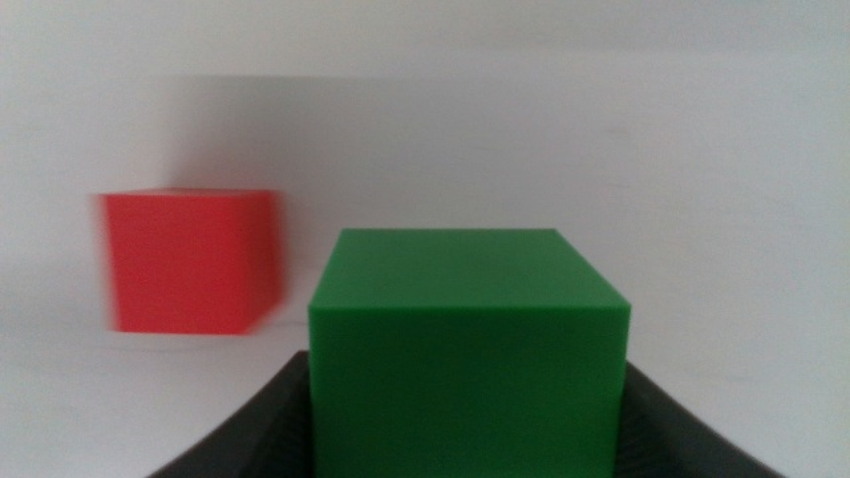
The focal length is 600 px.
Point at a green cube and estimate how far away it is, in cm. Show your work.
Pixel: (470, 319)
Edge pixels: (311, 353), (624, 353)
Span in the image = 624 − 311 = 313 px
Real span ≈ 5.2 cm
Depth = focal length × real span ÷ span in the image = 600 × 5.2 ÷ 313 = 10.0 cm
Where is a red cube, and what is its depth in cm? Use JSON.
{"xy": [193, 237], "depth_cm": 19.5}
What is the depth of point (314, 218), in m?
0.256
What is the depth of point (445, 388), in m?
0.100
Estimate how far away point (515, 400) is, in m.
0.101
